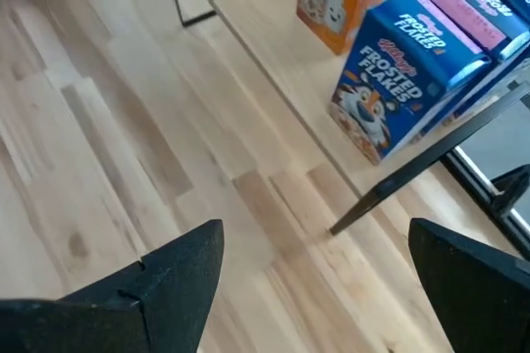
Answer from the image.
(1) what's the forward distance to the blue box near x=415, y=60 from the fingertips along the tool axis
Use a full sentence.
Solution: Along the tool axis, the blue box near x=415, y=60 sits beyond the tool tip by 107 mm.
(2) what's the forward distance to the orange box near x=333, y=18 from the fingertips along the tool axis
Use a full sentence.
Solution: Along the tool axis, the orange box near x=333, y=18 sits beyond the tool tip by 240 mm.
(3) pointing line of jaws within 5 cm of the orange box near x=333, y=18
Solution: no
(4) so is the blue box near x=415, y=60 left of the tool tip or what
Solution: no
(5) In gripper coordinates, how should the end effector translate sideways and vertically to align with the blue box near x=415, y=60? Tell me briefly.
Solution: It's 64 mm to the right and 54 mm up.
